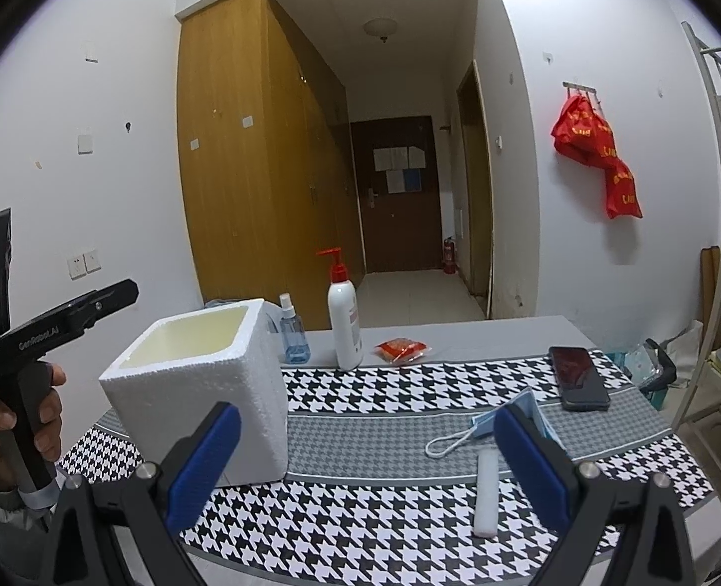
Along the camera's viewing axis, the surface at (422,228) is 3.9 m out.
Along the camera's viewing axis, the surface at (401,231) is 3.9 m out.
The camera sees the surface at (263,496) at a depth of 0.3 m.
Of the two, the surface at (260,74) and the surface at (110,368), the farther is the surface at (260,74).
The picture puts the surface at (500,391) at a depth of 0.4 m.
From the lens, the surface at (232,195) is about 1.5 m away.
